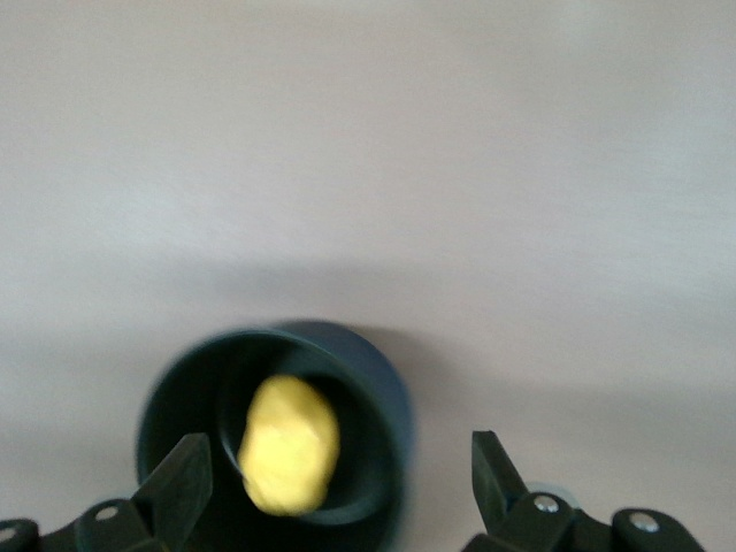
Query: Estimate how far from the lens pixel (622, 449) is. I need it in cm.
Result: 29.2 centimetres.
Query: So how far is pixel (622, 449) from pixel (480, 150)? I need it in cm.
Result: 22.1 centimetres.
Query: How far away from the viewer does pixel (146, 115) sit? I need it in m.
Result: 0.355 metres.
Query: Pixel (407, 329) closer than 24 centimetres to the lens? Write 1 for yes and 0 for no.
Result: 0
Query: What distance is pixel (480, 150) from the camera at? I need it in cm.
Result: 30.2 centimetres.
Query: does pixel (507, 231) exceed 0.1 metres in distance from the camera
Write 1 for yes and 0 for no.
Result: 1
